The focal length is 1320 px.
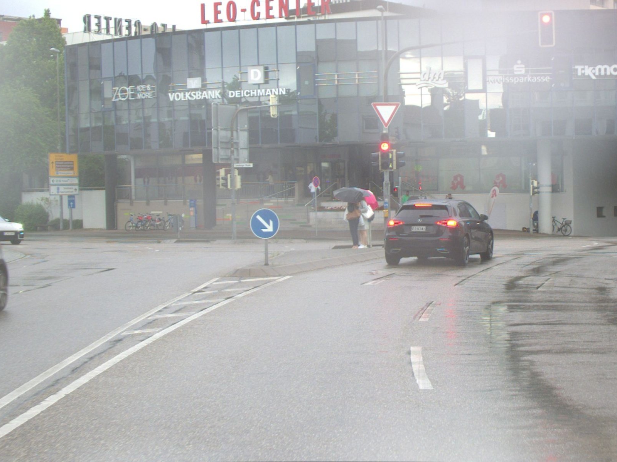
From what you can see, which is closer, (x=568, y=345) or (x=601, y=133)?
(x=568, y=345)

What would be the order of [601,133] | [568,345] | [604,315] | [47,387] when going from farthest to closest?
[601,133] > [604,315] > [568,345] > [47,387]

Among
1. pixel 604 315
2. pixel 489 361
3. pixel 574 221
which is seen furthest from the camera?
pixel 574 221

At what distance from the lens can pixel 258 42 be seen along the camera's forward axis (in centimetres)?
2593

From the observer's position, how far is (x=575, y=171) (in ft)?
256

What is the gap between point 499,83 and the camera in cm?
7313

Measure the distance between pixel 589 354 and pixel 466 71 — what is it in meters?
61.1

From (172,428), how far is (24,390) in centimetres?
224

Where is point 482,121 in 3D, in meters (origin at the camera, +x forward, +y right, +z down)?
(73.31, 9.67, -6.06)

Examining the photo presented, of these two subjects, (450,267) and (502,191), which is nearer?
(450,267)

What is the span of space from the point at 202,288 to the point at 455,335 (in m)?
7.70

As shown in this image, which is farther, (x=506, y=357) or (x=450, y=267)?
(x=450, y=267)

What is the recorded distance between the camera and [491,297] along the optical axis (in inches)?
809

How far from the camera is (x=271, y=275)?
24651mm

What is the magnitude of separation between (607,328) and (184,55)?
489 inches

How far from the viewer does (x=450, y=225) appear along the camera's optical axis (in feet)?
91.9

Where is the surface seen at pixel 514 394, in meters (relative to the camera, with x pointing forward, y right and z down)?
(10.66, 1.67, 1.31)

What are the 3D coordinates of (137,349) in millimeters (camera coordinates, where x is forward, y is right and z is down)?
(13603, -1763, 1207)

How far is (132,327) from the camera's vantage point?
15813 millimetres

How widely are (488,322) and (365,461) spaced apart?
9.20 meters

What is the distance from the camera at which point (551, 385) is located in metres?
11.0

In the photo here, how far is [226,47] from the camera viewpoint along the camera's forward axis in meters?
26.0

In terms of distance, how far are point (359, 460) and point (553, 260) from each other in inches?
894
